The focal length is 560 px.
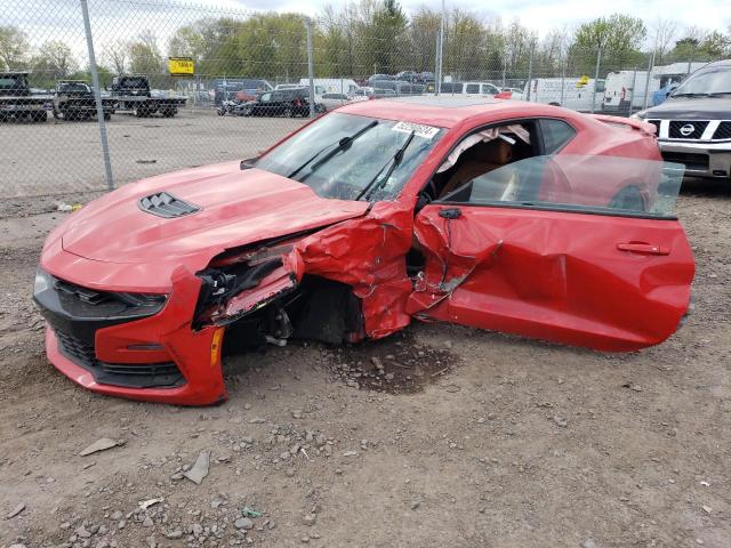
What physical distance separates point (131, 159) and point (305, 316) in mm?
9937

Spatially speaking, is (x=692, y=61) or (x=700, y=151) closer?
(x=700, y=151)

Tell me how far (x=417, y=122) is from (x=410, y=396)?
1759 millimetres

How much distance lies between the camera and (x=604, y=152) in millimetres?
4250

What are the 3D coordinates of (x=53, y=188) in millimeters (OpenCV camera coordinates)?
(-4614, -1257, 8227)

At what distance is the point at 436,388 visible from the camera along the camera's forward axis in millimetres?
3123

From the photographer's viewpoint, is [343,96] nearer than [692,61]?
Yes

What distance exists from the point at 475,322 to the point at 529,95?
11874 mm

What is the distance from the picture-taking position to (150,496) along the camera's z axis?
2266mm

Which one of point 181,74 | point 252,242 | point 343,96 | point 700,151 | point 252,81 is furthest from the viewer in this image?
point 343,96

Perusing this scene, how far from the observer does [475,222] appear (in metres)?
3.23

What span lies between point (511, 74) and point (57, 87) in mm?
10583

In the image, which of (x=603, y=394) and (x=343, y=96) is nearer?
(x=603, y=394)

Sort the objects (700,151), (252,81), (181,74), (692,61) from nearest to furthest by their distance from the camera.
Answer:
(700,151)
(181,74)
(252,81)
(692,61)

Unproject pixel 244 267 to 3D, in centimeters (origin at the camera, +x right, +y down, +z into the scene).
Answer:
(-59, -3, 274)

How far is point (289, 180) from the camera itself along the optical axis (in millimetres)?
3562

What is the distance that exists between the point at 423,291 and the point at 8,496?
227 centimetres

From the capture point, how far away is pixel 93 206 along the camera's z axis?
354 cm

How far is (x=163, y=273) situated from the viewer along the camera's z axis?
253 centimetres

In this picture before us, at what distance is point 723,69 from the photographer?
856cm

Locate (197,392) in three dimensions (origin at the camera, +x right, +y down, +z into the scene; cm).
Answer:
(-81, 57, 268)

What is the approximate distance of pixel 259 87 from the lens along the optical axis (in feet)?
49.4

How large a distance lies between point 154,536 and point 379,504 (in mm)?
870
